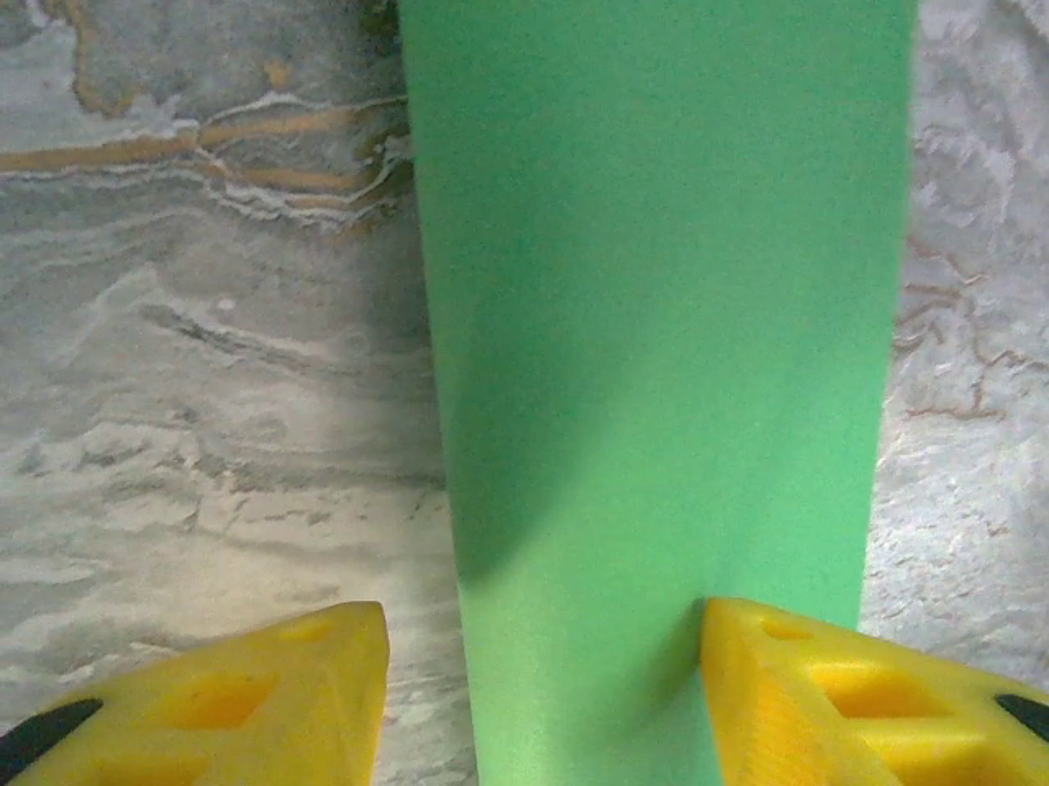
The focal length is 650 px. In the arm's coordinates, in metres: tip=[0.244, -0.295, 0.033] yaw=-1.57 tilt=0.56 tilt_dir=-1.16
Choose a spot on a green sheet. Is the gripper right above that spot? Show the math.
Green sheet: pixel (664, 184)
Where the gripper would land: (523, 617)
Offset right in the image ≈ 0.026 m
Offset up in the image ≈ 0.064 m
Image right, in the arm's axes = (cos(yaw), sin(yaw)) = (cos(-1.57), sin(-1.57)) = (0.001, -1.000)
Image up, in the arm's axes = (-sin(yaw), cos(yaw)) = (1.000, 0.001)
Move = offset right × image right + offset up × image up = 0.026 × (0.001, -1.000) + 0.064 × (1.000, 0.001) = (0.064, -0.026) m
New position = tip + move = (0.244, -0.295) + (0.064, -0.026) = (0.308, -0.321) m
Length of the move = √(0.064² + (-0.026)²) = 0.069 m
Lined up (within 0.02 m)? 0.069 ≥ 0.02, so no
